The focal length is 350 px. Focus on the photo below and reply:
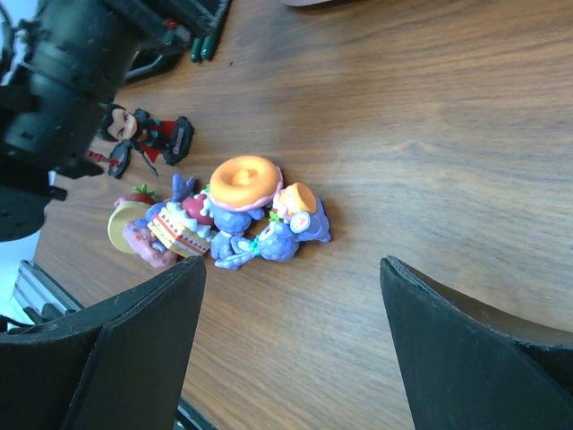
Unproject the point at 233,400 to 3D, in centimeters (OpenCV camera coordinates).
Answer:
(-5.1, 15.1, 29.4)

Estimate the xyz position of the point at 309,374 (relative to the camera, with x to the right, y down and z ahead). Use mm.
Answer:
(11, 111, 253)

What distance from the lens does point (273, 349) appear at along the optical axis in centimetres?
27.6

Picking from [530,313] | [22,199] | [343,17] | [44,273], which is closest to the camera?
[530,313]

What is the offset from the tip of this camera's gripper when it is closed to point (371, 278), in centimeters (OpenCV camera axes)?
(5.3, 2.1, 8.6)

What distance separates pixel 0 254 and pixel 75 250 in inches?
9.59

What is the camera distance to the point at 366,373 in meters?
0.226

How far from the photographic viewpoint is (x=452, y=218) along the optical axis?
0.210m

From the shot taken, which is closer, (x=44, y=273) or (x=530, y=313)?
(x=530, y=313)

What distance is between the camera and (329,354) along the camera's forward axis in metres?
0.245

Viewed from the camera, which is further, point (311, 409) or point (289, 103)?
point (289, 103)

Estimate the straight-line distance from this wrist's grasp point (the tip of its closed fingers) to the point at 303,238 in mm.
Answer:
101

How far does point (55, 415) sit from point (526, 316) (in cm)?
20.0

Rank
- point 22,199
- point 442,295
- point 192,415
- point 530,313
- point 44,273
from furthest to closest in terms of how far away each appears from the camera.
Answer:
point 44,273 > point 192,415 > point 22,199 > point 530,313 > point 442,295

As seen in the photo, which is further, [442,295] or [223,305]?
[223,305]

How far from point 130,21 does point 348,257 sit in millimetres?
210

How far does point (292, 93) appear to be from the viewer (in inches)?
12.26

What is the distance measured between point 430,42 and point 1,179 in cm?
29.6

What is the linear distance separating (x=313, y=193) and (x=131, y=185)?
317mm

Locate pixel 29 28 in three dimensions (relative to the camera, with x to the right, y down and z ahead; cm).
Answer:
(-15.9, -11.6, 21.0)

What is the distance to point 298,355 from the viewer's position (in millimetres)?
261

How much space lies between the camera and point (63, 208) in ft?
2.031

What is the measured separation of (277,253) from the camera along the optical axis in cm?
25.3

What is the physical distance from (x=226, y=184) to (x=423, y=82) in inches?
6.32

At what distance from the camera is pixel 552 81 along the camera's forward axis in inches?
7.43

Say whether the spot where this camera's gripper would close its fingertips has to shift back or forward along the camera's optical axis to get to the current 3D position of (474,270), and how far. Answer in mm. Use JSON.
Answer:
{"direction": "forward", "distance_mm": 48}

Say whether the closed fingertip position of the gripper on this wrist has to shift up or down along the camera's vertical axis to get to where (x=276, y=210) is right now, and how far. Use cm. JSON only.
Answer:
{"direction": "up", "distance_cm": 2.5}
